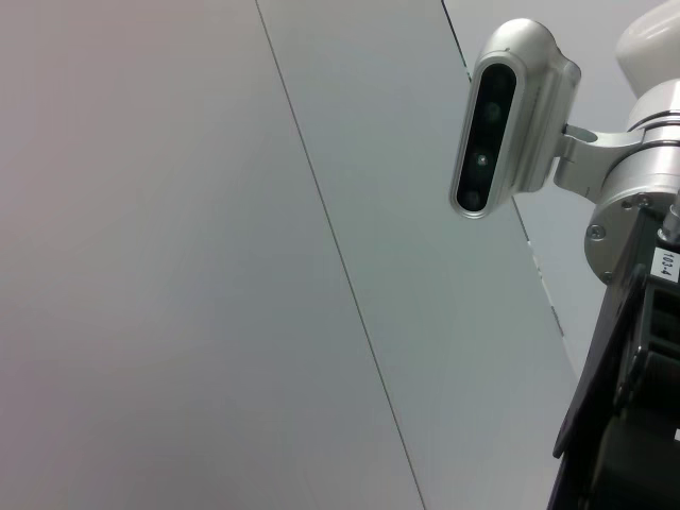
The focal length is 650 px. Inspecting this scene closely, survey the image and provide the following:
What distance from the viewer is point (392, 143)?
0.739 meters

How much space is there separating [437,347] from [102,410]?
0.385m

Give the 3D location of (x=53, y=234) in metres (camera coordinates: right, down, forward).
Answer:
(-0.174, -0.015, 0.408)

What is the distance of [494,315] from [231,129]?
0.423 meters

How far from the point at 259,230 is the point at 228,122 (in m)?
0.096

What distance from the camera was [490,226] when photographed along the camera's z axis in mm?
867

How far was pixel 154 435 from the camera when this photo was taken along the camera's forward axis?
417 millimetres

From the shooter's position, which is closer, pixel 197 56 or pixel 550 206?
pixel 197 56

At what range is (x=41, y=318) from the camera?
0.387m

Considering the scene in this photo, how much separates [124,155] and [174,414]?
185mm

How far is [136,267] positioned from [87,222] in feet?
0.141

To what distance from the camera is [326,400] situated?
54.1 centimetres

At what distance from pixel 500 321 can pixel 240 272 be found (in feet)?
1.372

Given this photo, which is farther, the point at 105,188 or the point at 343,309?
the point at 343,309

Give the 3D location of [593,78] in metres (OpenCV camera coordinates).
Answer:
(0.337, -0.233, 0.846)

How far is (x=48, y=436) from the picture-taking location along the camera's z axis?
0.370 m

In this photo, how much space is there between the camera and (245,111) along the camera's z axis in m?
0.572

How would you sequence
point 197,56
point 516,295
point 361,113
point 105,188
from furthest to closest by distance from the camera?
1. point 516,295
2. point 361,113
3. point 197,56
4. point 105,188

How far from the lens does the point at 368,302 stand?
621 mm

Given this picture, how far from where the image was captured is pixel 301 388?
523 mm

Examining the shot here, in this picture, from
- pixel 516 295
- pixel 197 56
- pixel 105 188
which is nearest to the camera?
pixel 105 188

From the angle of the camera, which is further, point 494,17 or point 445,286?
point 494,17

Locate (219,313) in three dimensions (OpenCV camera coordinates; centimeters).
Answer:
(-8.5, 4.2, 48.4)
